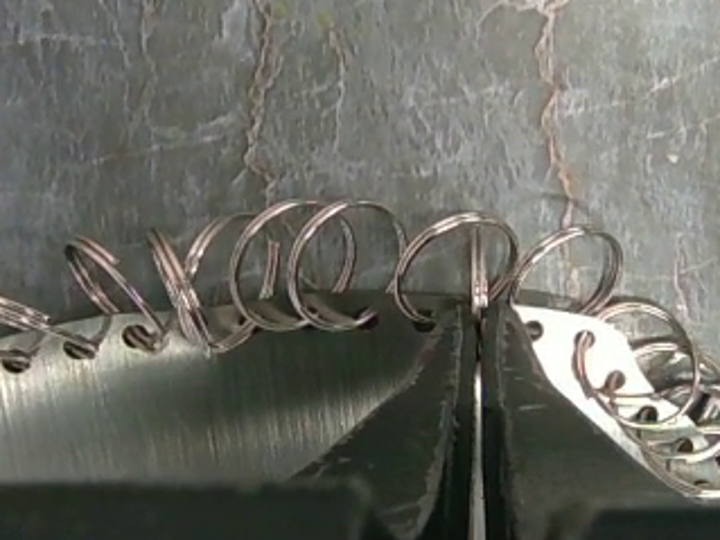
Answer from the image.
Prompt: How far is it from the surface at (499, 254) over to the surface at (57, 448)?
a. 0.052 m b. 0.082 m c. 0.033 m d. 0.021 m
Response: b. 0.082 m

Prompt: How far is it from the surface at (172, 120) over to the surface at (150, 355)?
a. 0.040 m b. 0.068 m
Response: a. 0.040 m

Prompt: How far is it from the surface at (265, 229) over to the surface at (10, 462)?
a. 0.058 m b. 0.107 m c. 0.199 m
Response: a. 0.058 m

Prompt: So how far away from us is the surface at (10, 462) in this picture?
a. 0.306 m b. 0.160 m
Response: b. 0.160 m

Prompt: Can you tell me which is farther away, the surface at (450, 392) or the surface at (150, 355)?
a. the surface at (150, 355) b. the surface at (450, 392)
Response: a. the surface at (150, 355)

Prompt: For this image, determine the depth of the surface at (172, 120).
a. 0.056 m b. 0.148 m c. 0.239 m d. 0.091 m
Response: b. 0.148 m

